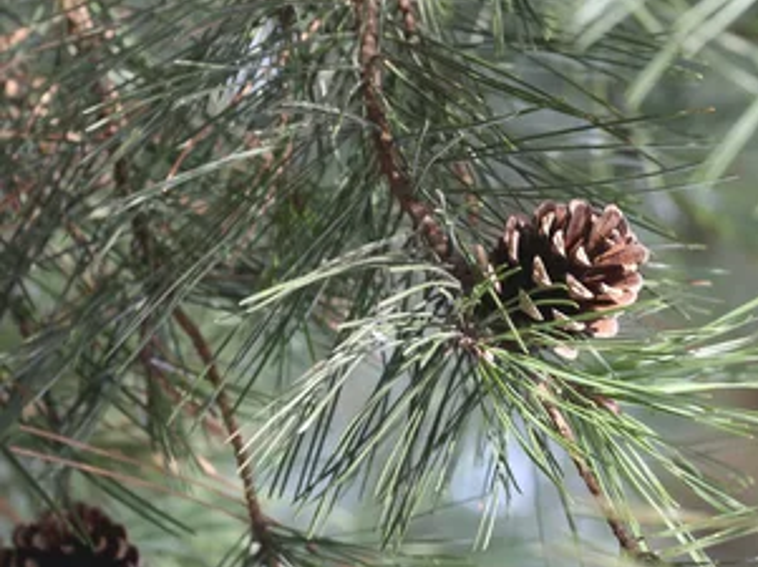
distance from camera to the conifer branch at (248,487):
0.83m
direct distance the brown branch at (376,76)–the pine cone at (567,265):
0.11m
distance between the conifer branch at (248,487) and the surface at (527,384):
0.13m
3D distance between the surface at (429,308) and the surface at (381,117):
0.08m
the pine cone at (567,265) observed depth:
0.74m
